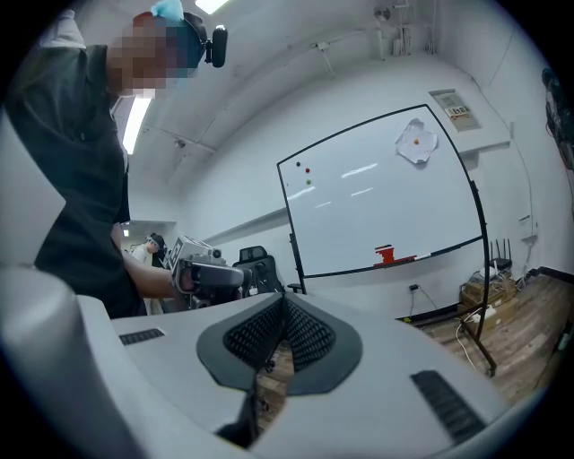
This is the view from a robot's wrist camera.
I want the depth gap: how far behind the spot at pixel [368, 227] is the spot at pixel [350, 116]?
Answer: 1.4 ft
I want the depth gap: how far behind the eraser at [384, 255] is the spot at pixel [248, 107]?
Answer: 3.1 ft
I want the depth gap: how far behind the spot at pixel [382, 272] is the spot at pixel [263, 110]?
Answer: 2.2 ft
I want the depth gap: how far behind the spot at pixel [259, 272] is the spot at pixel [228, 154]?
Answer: 2.2 ft
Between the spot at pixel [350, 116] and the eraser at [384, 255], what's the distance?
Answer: 4.8 ft
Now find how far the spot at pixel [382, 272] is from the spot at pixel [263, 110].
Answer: 8.8 ft
